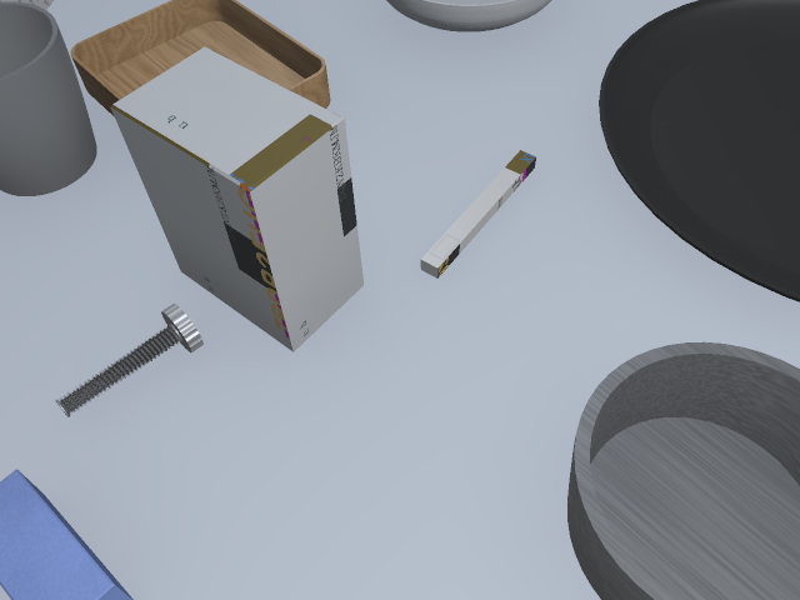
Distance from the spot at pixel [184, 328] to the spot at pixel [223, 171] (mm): 76 mm
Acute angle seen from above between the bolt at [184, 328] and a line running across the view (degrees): 43 degrees
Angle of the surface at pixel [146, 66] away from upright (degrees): 90 degrees
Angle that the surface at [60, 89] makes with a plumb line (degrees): 5 degrees
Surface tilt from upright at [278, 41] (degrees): 0 degrees
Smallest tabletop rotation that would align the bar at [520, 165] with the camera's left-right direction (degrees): 54 degrees
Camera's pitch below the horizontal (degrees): 53 degrees
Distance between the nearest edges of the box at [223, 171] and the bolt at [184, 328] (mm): 17 mm
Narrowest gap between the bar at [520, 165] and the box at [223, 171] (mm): 25 mm
